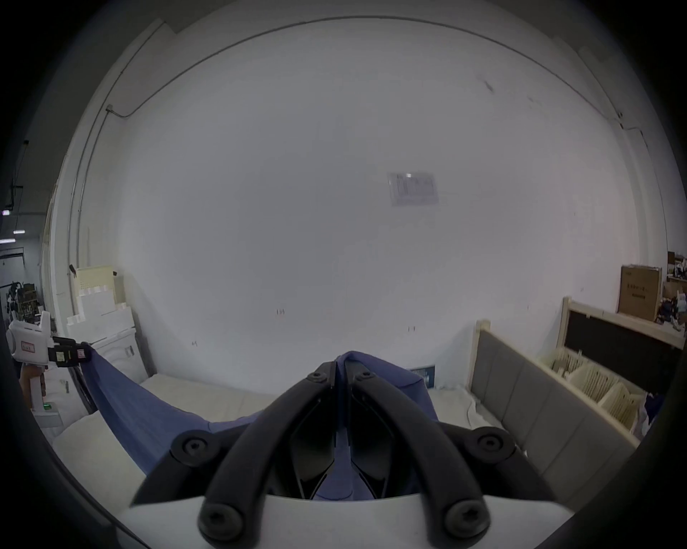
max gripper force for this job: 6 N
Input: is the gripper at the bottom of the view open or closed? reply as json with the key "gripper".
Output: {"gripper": "closed"}
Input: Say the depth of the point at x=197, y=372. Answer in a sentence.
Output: It's about 1006 mm away.
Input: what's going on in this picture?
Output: a wrist camera looks past black gripper fingers at a blue cloth being stretched over a pale bed-like surface, with another robot arm holding it on the left and a big white wall behind.
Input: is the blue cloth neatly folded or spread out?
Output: it's spread out, not neatly folded.
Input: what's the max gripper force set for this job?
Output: the max gripper force is 6 N.
